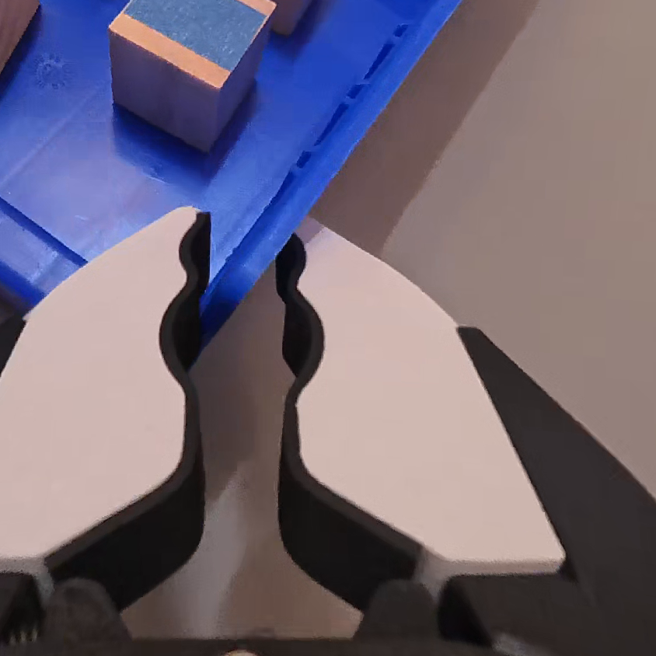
Let me know the depth of pixel x=132, y=266. In centimetres, please. Tell me briefly. The camera is 10.4 cm from pixel x=132, y=266.
How far does pixel x=546, y=173 sit from pixel x=519, y=235, in centimetres? Tell me briefly. They're about 3.1 cm apart.
Distance of pixel x=132, y=266 relative to pixel x=31, y=472, in centimetres? Tell me briefly. I'd say 4.3 cm.
What depth would a depth sensor at the camera report for pixel x=97, y=541, in centimetres? Tell me briefly. That's 6.5 cm.
